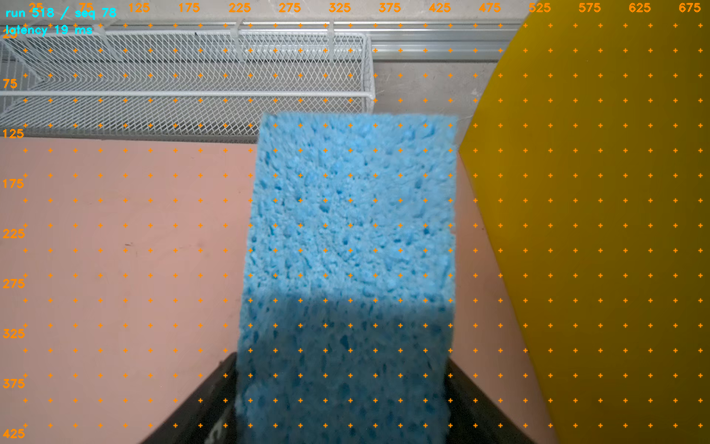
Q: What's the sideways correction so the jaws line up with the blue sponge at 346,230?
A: 0.3cm to the right
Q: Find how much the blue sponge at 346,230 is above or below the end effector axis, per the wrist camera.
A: 5.4cm up
